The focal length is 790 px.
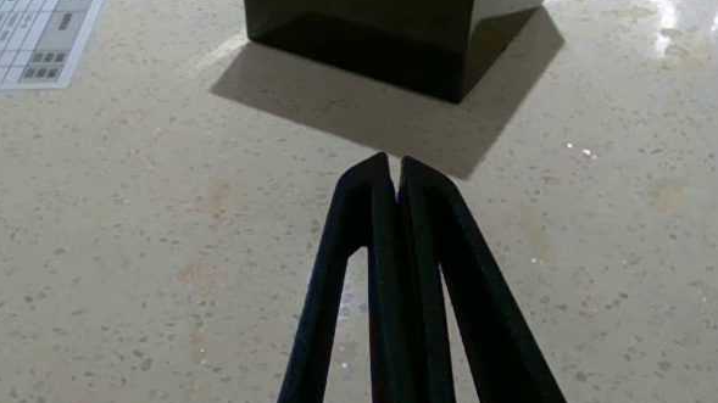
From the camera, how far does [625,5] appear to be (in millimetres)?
503

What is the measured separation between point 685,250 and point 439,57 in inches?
5.78

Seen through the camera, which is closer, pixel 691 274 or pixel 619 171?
pixel 691 274

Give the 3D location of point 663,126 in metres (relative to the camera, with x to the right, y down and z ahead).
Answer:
(0.150, -0.037, 0.404)

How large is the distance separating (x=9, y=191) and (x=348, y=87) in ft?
0.574

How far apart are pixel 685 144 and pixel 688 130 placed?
1.3 cm

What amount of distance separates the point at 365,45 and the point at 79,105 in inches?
5.84

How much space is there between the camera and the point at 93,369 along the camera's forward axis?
0.903 ft

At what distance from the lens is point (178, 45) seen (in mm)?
448

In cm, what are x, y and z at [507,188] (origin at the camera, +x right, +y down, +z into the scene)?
(6.5, -0.6, 36.3)

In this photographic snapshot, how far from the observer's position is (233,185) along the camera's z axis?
0.354m

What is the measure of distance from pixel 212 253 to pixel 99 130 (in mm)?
107

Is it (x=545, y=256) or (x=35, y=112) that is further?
(x=35, y=112)

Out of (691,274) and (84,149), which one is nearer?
(691,274)

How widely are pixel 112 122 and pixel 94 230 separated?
0.079m

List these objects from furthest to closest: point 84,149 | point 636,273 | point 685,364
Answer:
point 84,149 > point 636,273 > point 685,364

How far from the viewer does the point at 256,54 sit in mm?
444

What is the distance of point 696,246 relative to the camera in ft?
1.106

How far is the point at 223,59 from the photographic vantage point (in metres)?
0.438

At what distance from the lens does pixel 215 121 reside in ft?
1.288

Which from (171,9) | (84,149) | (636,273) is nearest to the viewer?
(636,273)

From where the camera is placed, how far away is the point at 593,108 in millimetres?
414

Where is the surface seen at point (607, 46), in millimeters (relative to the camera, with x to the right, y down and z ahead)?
(139, -88, 463)
